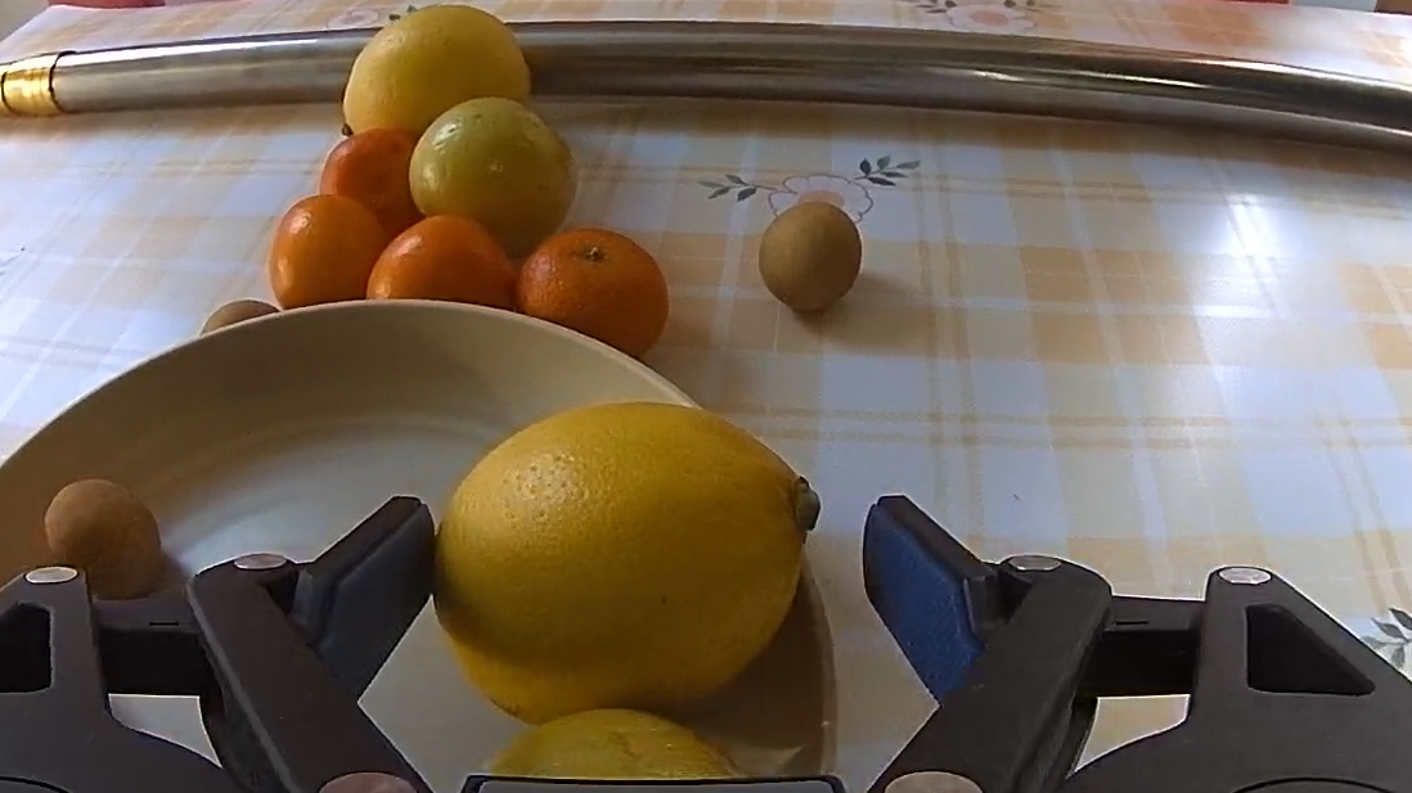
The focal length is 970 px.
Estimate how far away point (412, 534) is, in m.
0.12
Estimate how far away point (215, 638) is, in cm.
7.6
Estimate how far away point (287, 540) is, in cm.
20.0
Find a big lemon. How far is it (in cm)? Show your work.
Location: (493, 166)
Edge pixels: (422, 135), (568, 205)
Apparent span = sqrt((568 - 422)**2 + (205 - 135)**2) = 162 px
Physical span ~ 4.5 cm
Depth = focal length * physical span / apparent span = 970 * 4.5 / 162 = 26.9 cm
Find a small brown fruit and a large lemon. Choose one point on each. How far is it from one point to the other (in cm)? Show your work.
Small brown fruit: at (814, 242), depth ~ 24.2 cm
Large lemon: at (615, 561), depth ~ 11.6 cm
Offset in the image plane ~ 6.4 cm
Depth offset = 24.2 - 11.6 = 12.6 cm
Distance = sqrt(offset in the image plane**2 + depth offset**2) = sqrt(6.4**2 + 12.6**2) = 14.1 cm
